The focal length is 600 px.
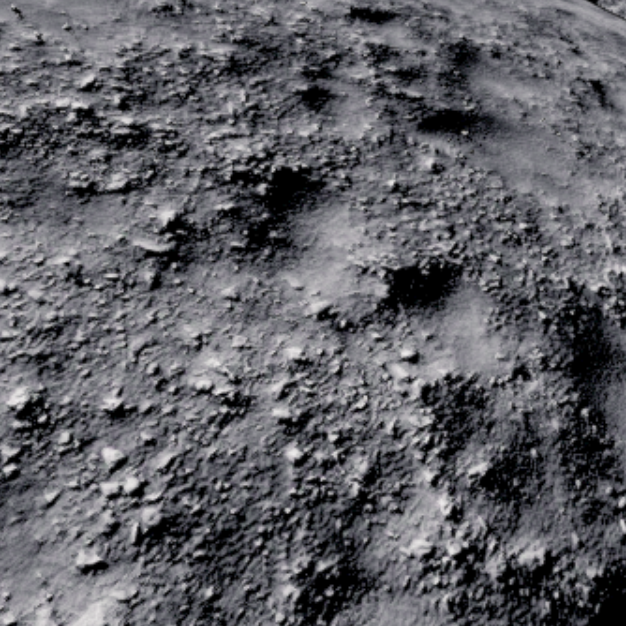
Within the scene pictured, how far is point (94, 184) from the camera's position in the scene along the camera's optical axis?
321 cm

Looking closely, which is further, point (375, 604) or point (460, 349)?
point (460, 349)

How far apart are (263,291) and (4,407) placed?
135 cm

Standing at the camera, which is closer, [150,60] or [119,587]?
[119,587]

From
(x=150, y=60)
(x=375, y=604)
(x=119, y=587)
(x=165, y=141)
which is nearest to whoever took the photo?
(x=119, y=587)

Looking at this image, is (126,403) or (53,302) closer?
(126,403)

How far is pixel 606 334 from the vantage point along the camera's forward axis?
4.02 m

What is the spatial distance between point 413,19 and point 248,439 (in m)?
5.95

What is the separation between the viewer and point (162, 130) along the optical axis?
3.74 m

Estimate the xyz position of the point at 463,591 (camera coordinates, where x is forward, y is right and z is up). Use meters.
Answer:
(2.47, 0.60, -1.11)

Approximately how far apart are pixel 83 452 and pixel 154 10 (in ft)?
12.8

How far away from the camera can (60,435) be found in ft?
7.46

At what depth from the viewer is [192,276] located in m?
3.03

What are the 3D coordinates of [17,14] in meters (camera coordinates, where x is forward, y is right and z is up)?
(4.01, -2.04, 2.07)

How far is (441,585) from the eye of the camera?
8.03 feet

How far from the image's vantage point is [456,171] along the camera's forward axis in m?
4.76

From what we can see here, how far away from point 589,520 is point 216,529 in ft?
5.96

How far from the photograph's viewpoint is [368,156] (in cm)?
443

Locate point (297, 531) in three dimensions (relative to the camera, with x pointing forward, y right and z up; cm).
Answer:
(237, -7, -84)

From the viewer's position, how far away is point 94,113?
11.8 ft

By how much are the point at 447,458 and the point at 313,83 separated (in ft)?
11.0

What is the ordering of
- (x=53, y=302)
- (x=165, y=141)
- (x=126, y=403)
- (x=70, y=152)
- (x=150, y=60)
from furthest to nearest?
(x=150, y=60) > (x=165, y=141) > (x=70, y=152) > (x=53, y=302) > (x=126, y=403)

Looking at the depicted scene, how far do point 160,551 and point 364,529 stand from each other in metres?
0.82
